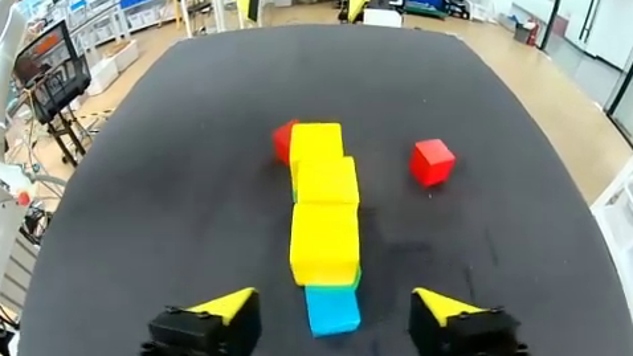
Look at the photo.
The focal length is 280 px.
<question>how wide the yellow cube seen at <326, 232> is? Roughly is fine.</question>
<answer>3 centimetres, roughly.</answer>
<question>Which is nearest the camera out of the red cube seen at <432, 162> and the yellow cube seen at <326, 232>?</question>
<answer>The yellow cube is in front.</answer>
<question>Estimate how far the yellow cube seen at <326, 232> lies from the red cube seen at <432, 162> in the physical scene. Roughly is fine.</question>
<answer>Just about 15 centimetres.</answer>
